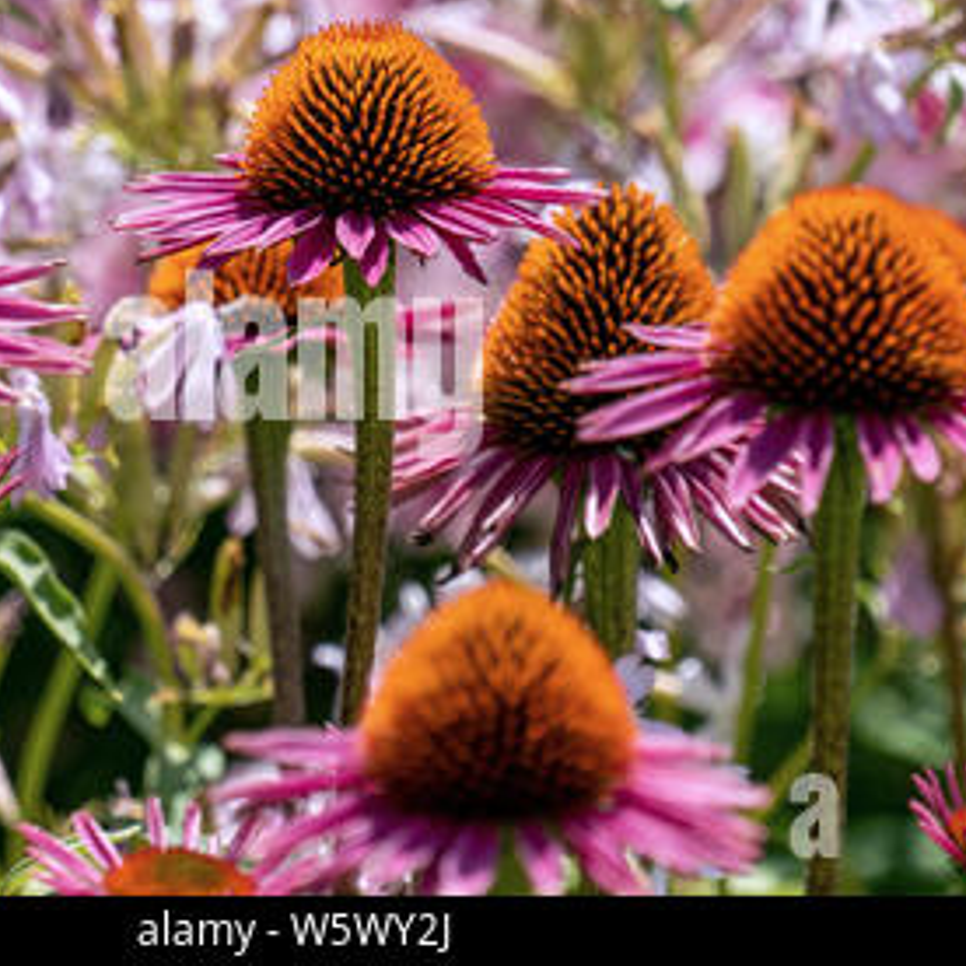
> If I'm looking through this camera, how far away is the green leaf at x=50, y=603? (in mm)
526 mm
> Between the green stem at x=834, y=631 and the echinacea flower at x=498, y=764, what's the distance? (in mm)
62 mm
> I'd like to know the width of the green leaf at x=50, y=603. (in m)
0.007 m
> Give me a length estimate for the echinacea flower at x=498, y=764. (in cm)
6.6 cm
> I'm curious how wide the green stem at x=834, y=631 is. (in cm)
0.5 cm
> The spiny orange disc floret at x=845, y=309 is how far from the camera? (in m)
0.420 m
